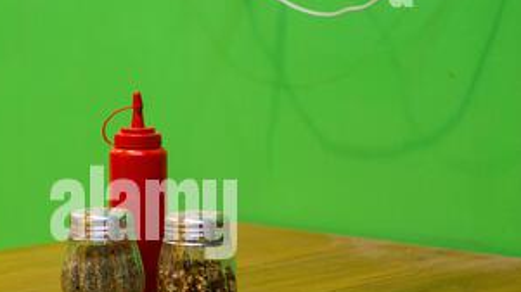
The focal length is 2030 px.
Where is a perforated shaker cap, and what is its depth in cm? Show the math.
Pixel: (101, 223)
Edges: (71, 225), (132, 223)
Apparent size = √((132 − 71)² + (225 − 223)²) = 61 px
True size ≈ 5.5 cm
Depth = focal length × true size ÷ apparent size = 2030 × 5.5 ÷ 61 = 183.0 cm
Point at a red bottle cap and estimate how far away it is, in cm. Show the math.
Pixel: (134, 130)
Edges: (122, 107), (146, 147)
Apparent size = √((146 − 122)² + (147 − 107)²) = 47 px
True size ≈ 4.4 cm
Depth = focal length × true size ÷ apparent size = 2030 × 4.4 ÷ 47 = 190.0 cm
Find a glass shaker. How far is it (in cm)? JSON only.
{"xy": [196, 270], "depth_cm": 182.3}
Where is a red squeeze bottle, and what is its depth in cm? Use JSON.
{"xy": [137, 170], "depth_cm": 192.6}
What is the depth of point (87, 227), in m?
1.835
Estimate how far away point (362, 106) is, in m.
2.322
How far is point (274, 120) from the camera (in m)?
2.424
